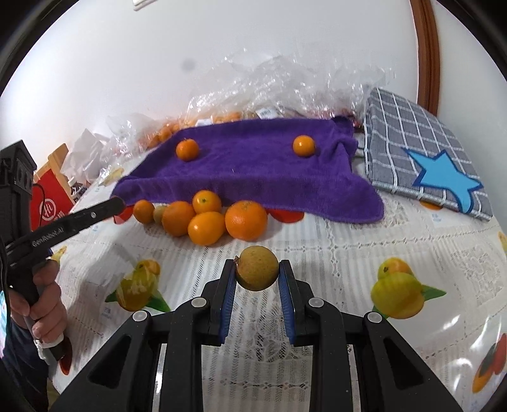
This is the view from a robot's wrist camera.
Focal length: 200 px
how wide the glossy orange fruit @ x=245, y=218 is?
4.0cm
To pick up the dull yellow-green fruit @ x=257, y=263, how wide is it across?
2.4cm
Could you check which is nearer to the camera, the dull yellow-green fruit @ x=257, y=263 or the glossy orange fruit @ x=245, y=218?
The dull yellow-green fruit
